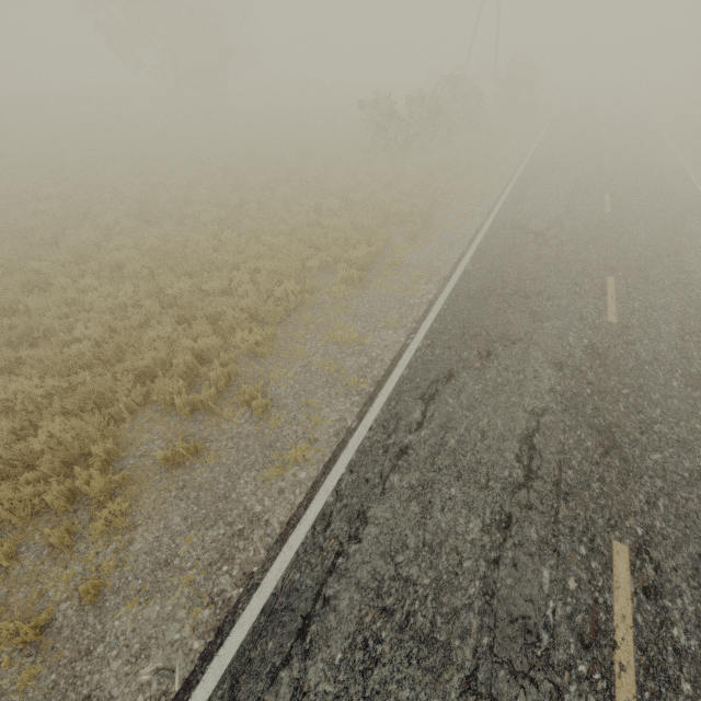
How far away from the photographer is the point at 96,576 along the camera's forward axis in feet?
14.1

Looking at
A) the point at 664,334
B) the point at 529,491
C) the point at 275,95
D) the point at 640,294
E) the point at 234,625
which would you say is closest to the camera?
the point at 234,625

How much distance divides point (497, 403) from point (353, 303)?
421 cm

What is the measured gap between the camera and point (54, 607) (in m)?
4.11

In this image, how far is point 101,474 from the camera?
5285mm

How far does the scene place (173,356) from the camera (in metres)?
7.02

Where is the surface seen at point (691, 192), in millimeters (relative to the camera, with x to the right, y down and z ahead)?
(14252, -6611, 14641)

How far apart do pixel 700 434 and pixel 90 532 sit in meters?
9.13

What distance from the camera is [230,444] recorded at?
18.9 ft

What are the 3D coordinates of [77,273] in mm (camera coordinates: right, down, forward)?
(-7157, -2022, 9180)

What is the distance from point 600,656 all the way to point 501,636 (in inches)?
38.5

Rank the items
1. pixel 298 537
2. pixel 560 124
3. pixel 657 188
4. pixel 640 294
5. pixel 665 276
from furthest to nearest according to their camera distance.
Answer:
pixel 560 124, pixel 657 188, pixel 665 276, pixel 640 294, pixel 298 537

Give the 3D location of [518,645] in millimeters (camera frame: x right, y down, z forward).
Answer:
(1751, 3074, 3650)

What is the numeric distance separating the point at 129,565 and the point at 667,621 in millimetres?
6263

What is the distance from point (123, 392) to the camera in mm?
6523

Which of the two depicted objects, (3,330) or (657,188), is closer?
(3,330)

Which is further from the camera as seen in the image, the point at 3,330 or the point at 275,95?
the point at 275,95

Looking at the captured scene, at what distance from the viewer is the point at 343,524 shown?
4.64 meters

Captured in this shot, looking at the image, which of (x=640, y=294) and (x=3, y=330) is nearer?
(x=3, y=330)

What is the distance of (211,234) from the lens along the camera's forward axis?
11641 mm

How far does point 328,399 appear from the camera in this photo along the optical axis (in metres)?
6.46
